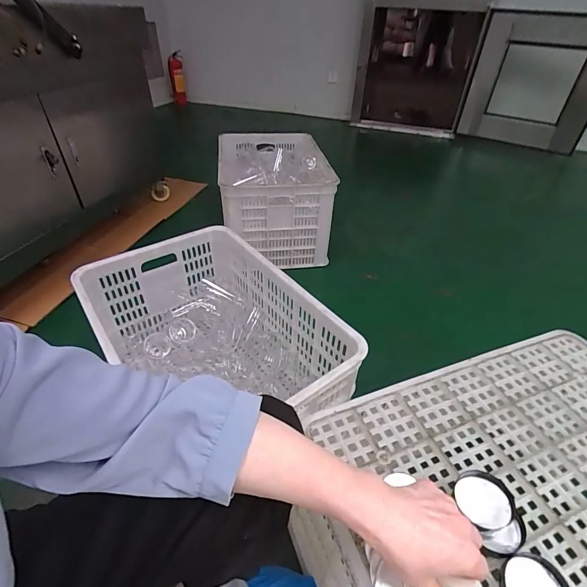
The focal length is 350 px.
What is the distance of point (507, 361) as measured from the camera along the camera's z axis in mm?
620

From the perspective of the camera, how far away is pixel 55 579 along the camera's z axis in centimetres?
34.4

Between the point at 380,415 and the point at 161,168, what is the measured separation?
4.607 ft

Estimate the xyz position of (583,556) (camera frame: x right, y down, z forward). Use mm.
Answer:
(334, 304, 404)

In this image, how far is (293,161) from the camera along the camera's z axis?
4.632 feet

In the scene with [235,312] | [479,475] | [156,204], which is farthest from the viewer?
[156,204]

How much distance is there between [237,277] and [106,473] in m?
0.749

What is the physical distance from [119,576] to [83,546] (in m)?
0.048

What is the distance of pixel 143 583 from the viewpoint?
361 mm

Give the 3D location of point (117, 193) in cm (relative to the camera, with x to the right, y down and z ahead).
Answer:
(-65.0, -36.7, 129.1)

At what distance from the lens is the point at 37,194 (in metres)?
1.092

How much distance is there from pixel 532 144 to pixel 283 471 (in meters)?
2.613

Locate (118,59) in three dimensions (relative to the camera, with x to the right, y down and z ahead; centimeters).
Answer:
(-57.0, -76.1, 114.0)

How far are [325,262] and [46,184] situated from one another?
965 millimetres

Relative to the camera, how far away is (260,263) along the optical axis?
2.959 ft

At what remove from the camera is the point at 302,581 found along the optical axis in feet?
1.977

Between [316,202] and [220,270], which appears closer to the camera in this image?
[220,270]

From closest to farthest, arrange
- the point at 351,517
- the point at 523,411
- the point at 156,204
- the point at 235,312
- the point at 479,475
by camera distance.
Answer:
the point at 351,517 → the point at 479,475 → the point at 523,411 → the point at 235,312 → the point at 156,204

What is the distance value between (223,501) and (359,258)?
1.260 m

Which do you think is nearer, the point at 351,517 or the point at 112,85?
the point at 351,517

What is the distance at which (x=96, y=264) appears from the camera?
0.812m

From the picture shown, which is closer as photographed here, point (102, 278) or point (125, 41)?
point (102, 278)

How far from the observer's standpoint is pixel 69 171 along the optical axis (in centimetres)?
113.7
